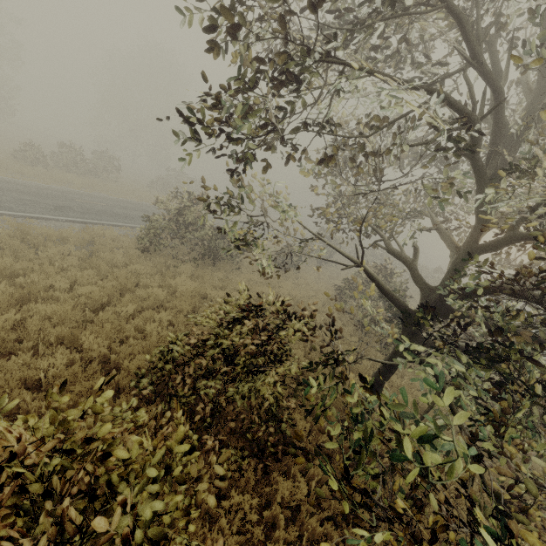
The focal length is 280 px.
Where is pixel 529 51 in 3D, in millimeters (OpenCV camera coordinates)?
(3291, -2830, 3616)

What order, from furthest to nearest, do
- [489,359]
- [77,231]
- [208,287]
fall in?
[77,231] → [208,287] → [489,359]

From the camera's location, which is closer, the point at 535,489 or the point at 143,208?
the point at 535,489

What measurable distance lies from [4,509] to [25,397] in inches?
142

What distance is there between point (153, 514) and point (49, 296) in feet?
26.2

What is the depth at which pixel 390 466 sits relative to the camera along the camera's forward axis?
3.75 metres

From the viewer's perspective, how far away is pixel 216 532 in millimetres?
3733

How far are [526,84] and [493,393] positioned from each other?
6.86 meters

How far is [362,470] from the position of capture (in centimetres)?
362

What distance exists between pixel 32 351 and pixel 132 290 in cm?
394

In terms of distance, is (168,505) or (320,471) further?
(320,471)

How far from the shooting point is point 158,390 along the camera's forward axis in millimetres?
5641

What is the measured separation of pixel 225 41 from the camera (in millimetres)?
3369

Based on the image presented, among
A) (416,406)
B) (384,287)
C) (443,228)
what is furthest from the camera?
(443,228)

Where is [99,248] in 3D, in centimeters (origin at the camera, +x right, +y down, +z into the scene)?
(-685, -97, 1103)

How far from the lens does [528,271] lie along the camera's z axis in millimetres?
3442

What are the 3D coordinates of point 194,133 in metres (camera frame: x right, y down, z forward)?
(-1.03, -1.83, 3.67)

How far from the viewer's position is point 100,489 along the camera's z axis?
3.99 meters

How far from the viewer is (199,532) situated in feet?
11.9
